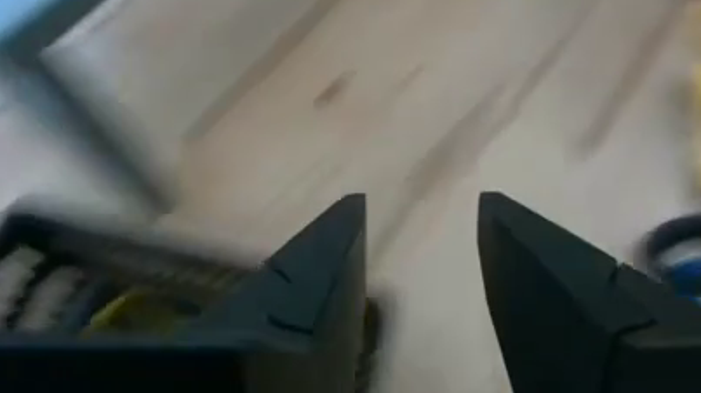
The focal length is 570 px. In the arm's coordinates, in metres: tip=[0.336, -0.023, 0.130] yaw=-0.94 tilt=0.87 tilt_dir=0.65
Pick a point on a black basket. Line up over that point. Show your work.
Black basket: at (73, 293)
Where the gripper would land: (406, 332)
Offset right in the picture ~ -0.134 m
Offset up in the picture ~ 0.011 m
Picture right, in the arm's axes = (cos(yaw), sin(yaw)) = (cos(-0.94), sin(-0.94)) = (0.590, -0.808)
Picture up, in the arm's axes = (-sin(yaw), cos(yaw)) = (0.808, 0.590)
Move = offset right * picture right + offset up * picture up = -0.134 * (0.590, -0.808) + 0.011 * (0.808, 0.590) = (-0.070, 0.115) m
New position = tip + move = (0.336, -0.023) + (-0.070, 0.115) = (0.266, 0.092) m
Distance to move = sqrt((-0.070)**2 + 0.115**2) = 0.135 m
Lined up before moving (within 0.02 m)? 0.135 >= 0.02, so no
